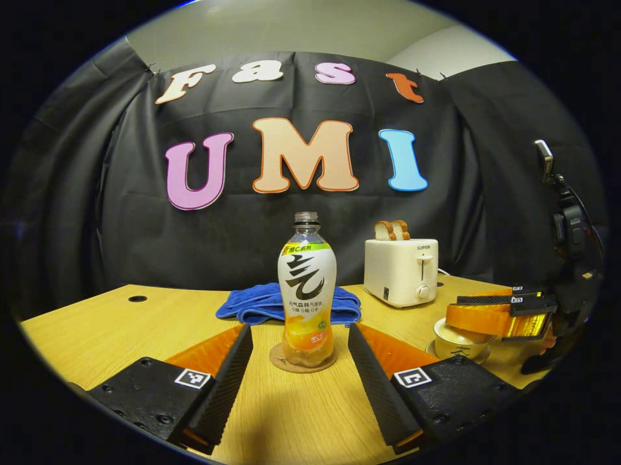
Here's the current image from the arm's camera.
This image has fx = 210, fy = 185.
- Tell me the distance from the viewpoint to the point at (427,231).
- 69.1cm
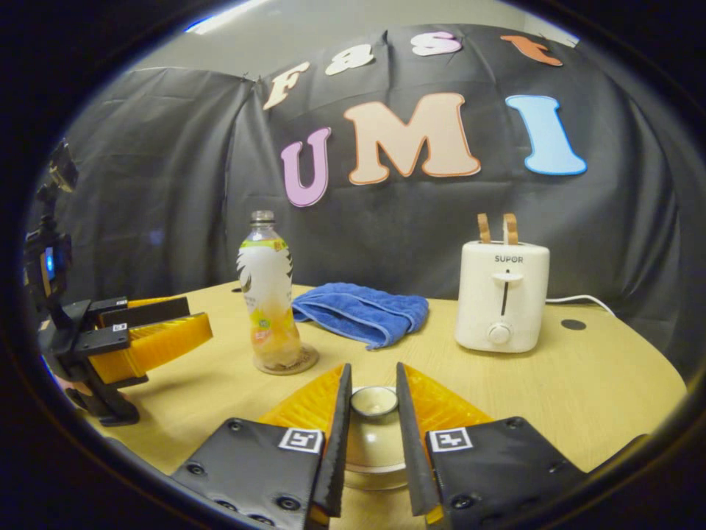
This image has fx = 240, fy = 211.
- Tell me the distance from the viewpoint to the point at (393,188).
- 67.7cm
